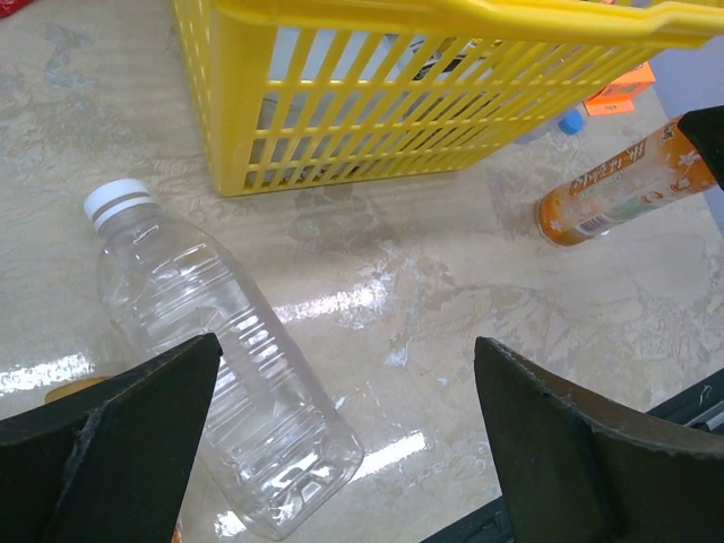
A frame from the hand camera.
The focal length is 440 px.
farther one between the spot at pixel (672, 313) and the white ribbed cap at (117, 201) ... spot at pixel (672, 313)
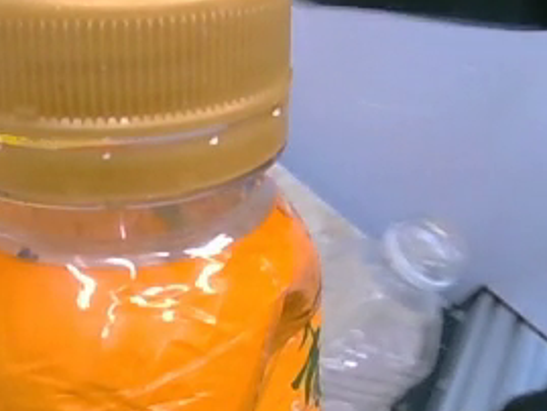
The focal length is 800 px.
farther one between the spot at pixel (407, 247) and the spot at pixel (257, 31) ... spot at pixel (407, 247)
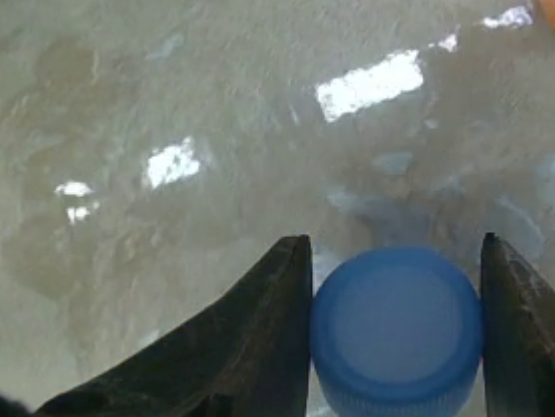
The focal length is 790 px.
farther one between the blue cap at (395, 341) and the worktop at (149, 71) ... worktop
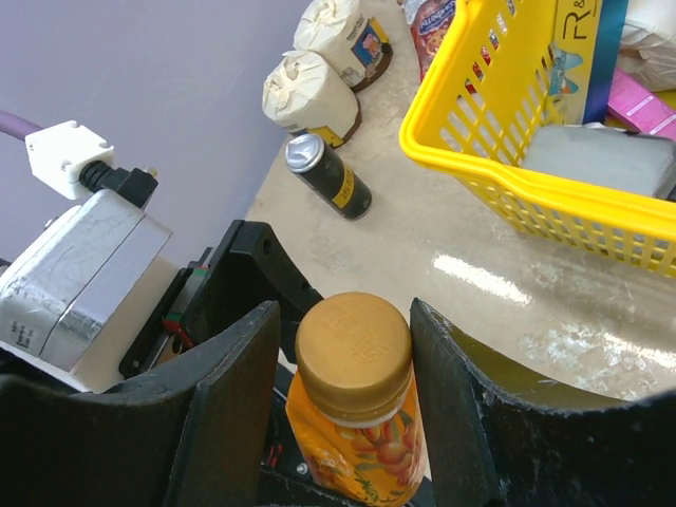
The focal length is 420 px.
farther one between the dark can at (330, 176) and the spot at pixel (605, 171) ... dark can at (330, 176)
